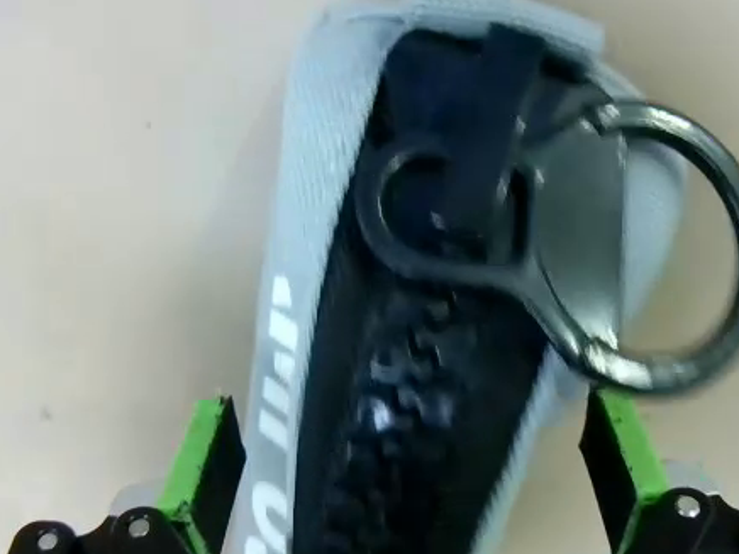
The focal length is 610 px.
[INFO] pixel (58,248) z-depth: 7.3 in
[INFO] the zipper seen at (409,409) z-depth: 4.2 in
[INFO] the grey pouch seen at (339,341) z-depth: 4.3 in
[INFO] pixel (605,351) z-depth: 4.0 in
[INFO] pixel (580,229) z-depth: 3.9 in
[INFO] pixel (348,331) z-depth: 4.2 in
